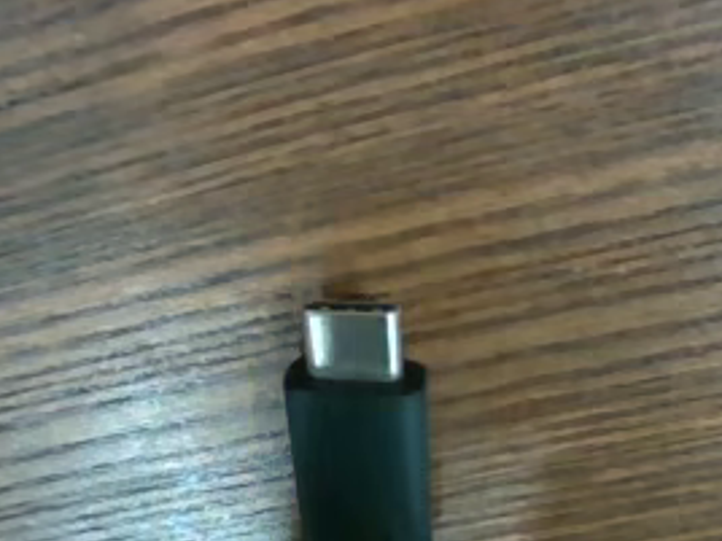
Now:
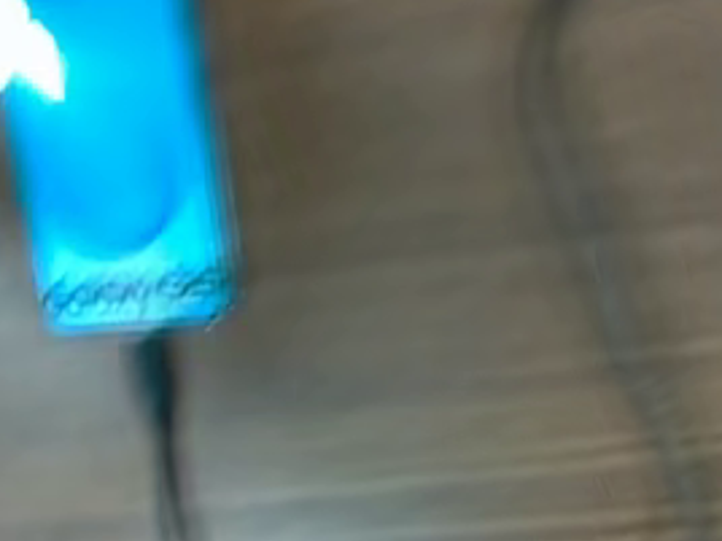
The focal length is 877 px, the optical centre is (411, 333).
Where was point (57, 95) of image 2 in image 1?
out of view
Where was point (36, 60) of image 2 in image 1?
out of view
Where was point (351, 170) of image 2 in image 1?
out of view
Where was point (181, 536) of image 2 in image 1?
out of view
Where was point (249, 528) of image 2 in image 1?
out of view
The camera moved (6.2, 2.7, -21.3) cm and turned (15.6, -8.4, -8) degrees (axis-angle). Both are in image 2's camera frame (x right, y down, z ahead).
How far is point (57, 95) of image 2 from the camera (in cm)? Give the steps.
Same point in image 1: out of view, so can't triangulate
Estimated depth ≈ 27.9 cm
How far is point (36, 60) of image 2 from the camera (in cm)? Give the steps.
Same point in image 1: out of view, so can't triangulate
Estimated depth ≈ 27.9 cm
